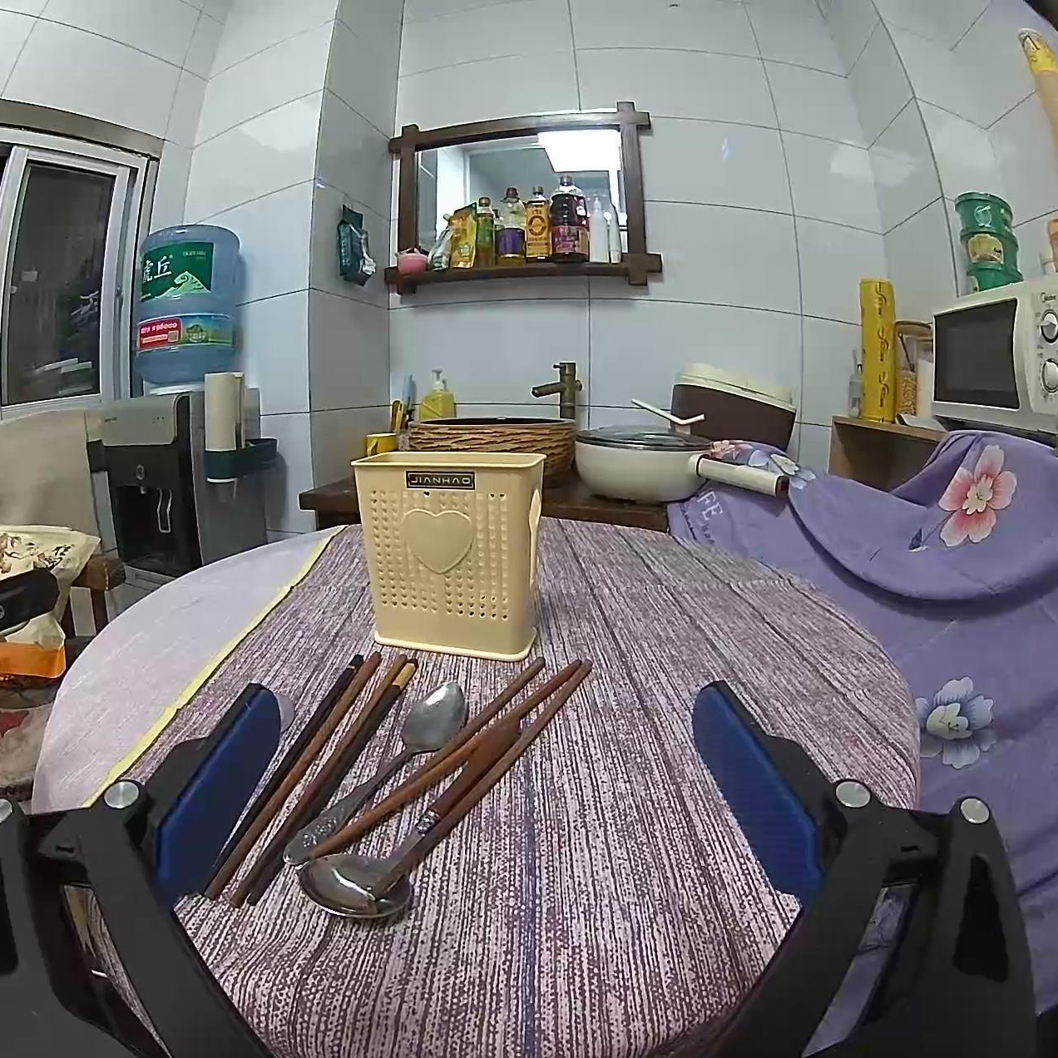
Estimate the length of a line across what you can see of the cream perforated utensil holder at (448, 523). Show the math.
Real span ~ 13.7 cm
Edge pixels: (366, 554), (536, 557)
Span in the image = sqrt((536 - 366)**2 + (557 - 554)**2) = 170 px
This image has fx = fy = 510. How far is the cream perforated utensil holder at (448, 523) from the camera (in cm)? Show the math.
Distance from the camera = focal length * real span / span in the image = 510 * 13.7 / 170 = 41.1 cm
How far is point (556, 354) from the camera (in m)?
1.327
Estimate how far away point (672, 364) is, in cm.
124.2
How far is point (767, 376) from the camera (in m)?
1.169
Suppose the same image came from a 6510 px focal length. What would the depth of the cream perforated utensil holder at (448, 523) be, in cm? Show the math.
Distance from the camera = focal length * real span / span in the image = 6510 * 13.7 / 170 = 524.6 cm
